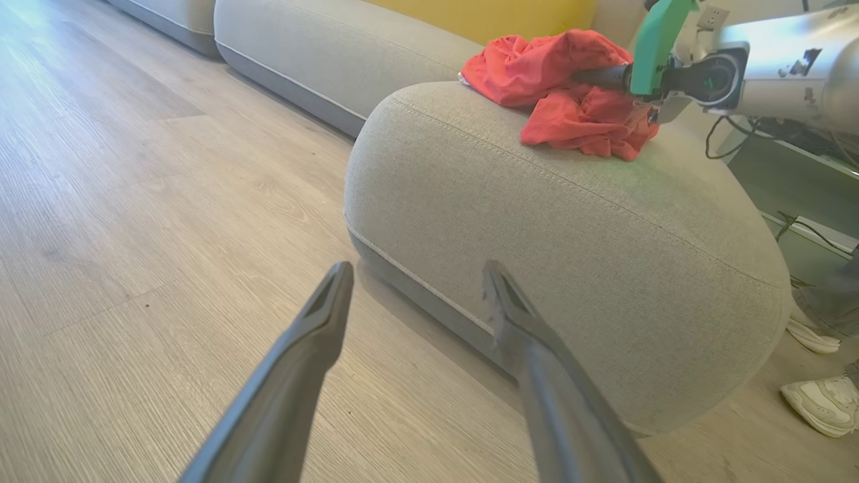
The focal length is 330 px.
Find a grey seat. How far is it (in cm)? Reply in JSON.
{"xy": [570, 234], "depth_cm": 36.5}
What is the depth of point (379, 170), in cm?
48.3
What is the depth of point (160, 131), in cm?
86.9
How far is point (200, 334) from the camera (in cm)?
46.1
